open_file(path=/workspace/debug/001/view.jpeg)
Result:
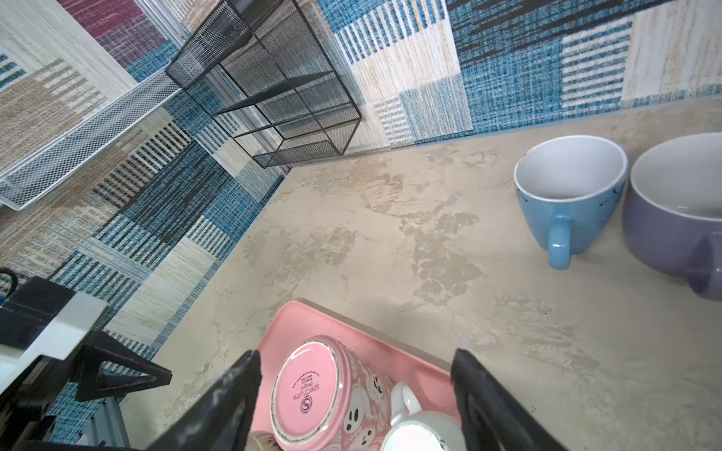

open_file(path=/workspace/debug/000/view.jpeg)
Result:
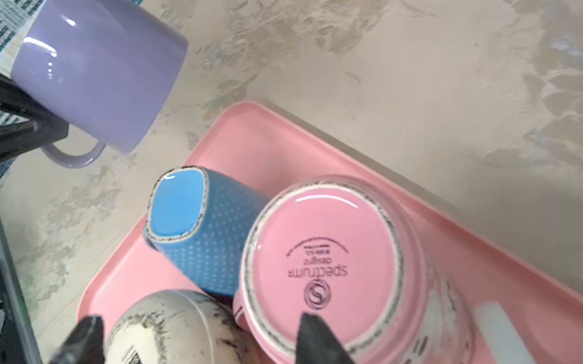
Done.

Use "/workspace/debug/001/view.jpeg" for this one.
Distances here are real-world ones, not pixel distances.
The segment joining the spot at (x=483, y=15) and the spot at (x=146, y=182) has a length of 0.789 metres.
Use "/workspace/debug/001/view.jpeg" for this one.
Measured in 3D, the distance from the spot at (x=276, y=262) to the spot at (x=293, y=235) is 0.069 metres.
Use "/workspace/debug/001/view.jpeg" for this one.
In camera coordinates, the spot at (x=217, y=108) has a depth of 0.757 metres.
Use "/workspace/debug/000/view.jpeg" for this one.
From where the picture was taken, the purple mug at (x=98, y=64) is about 0.217 metres away.
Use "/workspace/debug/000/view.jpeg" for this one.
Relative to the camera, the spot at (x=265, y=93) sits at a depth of 0.420 metres.
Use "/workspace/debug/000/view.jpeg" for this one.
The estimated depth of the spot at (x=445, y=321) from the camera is 0.212 metres.
